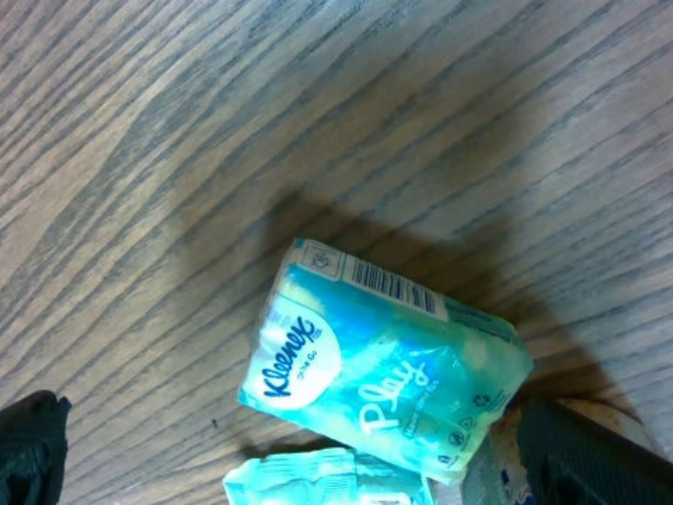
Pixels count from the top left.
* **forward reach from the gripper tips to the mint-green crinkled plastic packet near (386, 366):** 1.2in.
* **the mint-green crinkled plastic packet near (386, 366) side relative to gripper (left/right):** Right.
